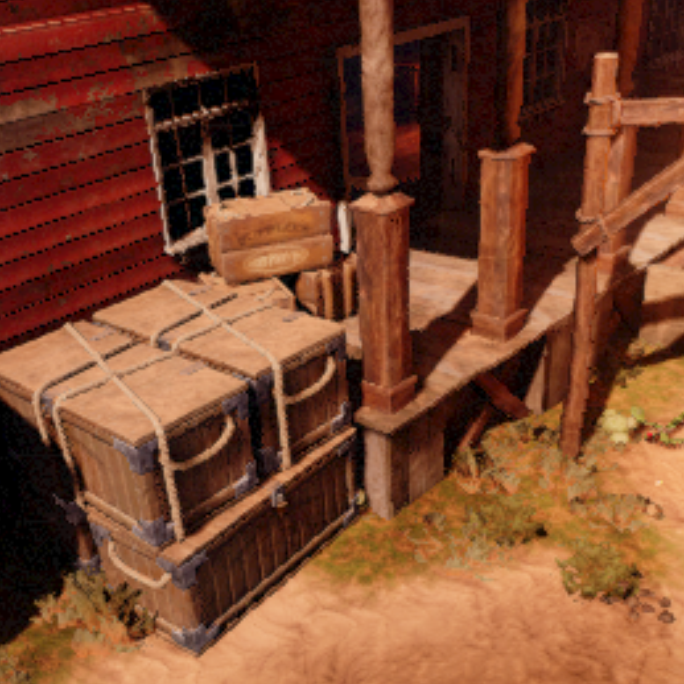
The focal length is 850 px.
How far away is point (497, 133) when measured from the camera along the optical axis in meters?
7.44

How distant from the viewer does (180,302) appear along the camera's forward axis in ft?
23.7

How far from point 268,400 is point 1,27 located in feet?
11.8

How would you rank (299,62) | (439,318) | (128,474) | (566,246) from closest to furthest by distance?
(128,474), (439,318), (299,62), (566,246)

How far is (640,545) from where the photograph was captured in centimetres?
679

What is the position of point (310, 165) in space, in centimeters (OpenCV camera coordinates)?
(-41, -188, 961)

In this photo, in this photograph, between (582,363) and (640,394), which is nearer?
(582,363)

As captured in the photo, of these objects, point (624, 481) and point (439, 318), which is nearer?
point (624, 481)

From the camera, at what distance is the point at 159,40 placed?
7.77 metres

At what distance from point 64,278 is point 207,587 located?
129 inches

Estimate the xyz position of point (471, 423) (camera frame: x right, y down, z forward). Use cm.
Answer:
(116, 81, 803)

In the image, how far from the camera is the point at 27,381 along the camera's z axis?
5966 millimetres

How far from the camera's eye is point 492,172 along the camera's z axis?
754 cm

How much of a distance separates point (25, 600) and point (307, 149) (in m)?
5.62

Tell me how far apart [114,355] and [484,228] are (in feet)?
11.3

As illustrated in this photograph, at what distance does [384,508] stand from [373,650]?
1586 millimetres

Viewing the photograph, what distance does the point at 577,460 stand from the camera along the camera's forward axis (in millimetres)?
7761

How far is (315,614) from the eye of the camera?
614 centimetres

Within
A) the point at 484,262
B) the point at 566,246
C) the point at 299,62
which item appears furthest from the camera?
the point at 566,246

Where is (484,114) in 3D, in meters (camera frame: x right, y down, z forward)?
(1.79, -2.91, 11.96)

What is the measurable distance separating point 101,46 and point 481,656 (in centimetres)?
577

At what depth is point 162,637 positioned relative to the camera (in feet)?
19.5

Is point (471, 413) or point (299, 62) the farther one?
point (299, 62)
